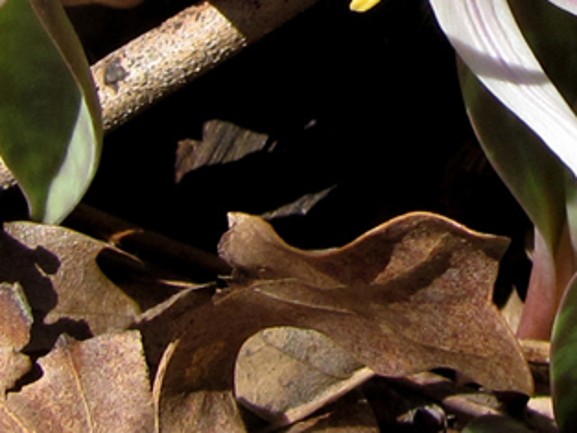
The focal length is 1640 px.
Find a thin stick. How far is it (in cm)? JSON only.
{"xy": [200, 37], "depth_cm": 24.1}
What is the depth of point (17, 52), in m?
0.216
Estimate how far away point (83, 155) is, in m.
0.217
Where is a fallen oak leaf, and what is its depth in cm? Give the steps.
Pixel: (351, 303)
Edge pixels: (144, 317), (491, 299)
Apparent span = sqrt((491 - 144)^2 + (317 - 299)^2) = 347 px
Real span ≈ 4.4 cm
Distance = focal length * real span / apparent span = 1640 * 4.4 / 347 = 20.8 cm
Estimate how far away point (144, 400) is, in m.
0.214
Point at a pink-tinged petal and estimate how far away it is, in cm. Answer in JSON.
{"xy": [506, 50], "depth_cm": 19.3}
